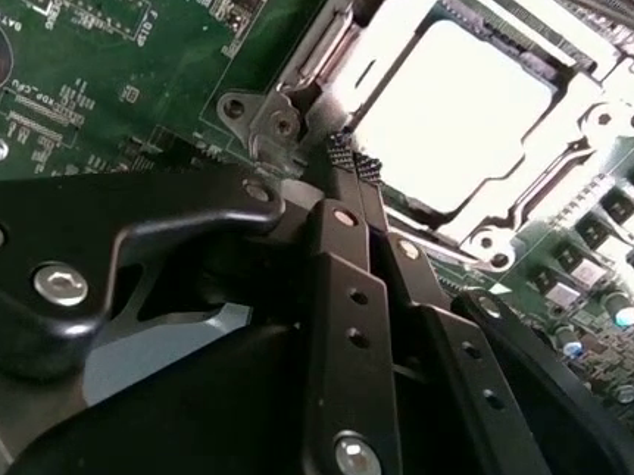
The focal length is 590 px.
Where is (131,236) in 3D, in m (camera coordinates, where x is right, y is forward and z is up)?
(-0.027, 0.085, 0.000)

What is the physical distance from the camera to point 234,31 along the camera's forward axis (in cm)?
14.3

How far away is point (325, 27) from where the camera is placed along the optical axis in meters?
0.14

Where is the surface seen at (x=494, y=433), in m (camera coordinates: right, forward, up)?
(0.023, 0.077, -0.025)

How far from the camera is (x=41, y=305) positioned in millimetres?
67

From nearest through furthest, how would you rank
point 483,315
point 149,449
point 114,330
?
point 149,449
point 114,330
point 483,315

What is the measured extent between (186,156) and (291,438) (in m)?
0.11

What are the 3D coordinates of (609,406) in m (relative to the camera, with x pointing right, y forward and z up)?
(0.110, 0.225, -0.064)

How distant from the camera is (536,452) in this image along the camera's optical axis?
0.08 m

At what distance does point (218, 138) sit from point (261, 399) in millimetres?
99

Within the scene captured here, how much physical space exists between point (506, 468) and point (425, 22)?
103 millimetres

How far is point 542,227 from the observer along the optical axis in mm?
178

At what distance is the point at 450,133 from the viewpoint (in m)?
0.15

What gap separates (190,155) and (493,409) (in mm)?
110

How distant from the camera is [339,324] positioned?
84 millimetres

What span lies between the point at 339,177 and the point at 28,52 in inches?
3.39

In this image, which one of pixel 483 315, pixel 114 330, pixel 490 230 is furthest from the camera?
pixel 490 230

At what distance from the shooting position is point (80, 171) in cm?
16.4

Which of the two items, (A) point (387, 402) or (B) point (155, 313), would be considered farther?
(B) point (155, 313)

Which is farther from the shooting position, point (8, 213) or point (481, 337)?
point (481, 337)

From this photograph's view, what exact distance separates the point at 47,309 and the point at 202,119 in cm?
9.8

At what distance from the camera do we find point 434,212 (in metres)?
0.17

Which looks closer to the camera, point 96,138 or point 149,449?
point 149,449
